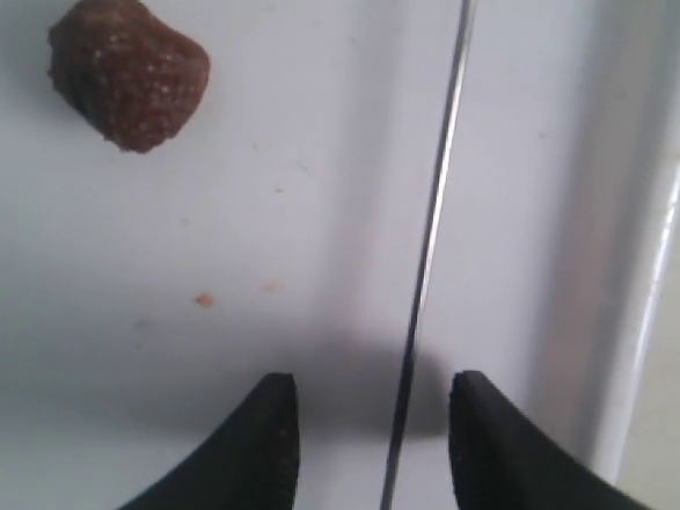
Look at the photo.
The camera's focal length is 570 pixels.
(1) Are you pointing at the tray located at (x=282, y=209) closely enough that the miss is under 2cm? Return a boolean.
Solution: false
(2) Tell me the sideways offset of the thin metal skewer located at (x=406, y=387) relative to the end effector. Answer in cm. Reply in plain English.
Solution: Roughly 0.7cm right for the thin metal skewer located at (x=406, y=387).
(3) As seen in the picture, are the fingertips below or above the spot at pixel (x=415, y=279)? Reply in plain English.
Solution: In the picture, the fingertips are below the spot at pixel (x=415, y=279).
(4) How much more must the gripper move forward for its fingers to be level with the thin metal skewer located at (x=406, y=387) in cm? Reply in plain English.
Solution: 0.7cm or so.
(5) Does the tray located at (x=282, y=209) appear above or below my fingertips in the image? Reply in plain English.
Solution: In the image, the tray located at (x=282, y=209) is above the fingertips.
